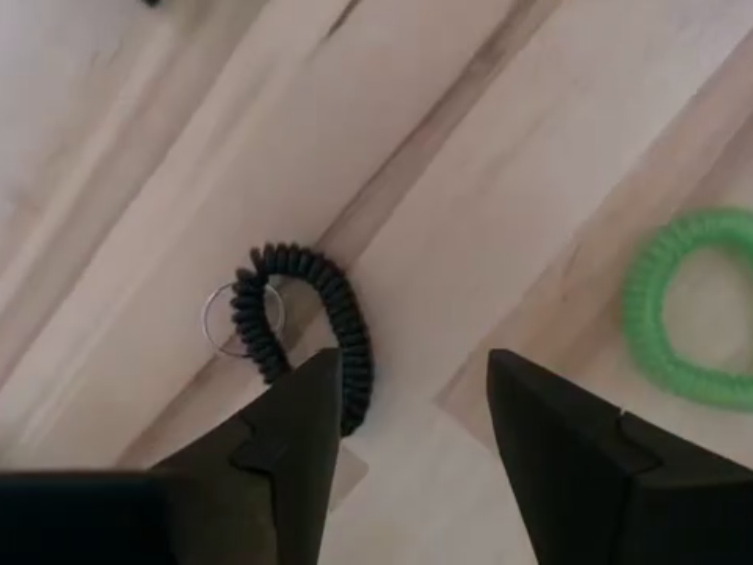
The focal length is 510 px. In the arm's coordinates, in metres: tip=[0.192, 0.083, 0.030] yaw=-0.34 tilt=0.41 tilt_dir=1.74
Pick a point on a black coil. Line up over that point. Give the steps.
Black coil: at (281, 259)
Where the gripper would land: (434, 353)
Error right in the picture ≈ -0.044 m
Error up in the picture ≈ 0.027 m
Picture right, in the arm's axes = (cos(yaw), sin(yaw)) = (cos(-0.34), sin(-0.34)) = (0.943, -0.333)
Picture up, in the arm's axes = (-sin(yaw), cos(yaw)) = (0.333, 0.943)
Move = error right · picture right + error up · picture up = -0.044 · (0.943, -0.333) + 0.027 · (0.333, 0.943) = (-0.033, 0.040) m
Target = tip + move = (0.192, 0.083) + (-0.033, 0.040) = (0.159, 0.123) m
Distance to move = √((-0.033)² + 0.040²) = 0.052 m
Lined up already (within 0.02 m)? 0.052 ≥ 0.02, so no
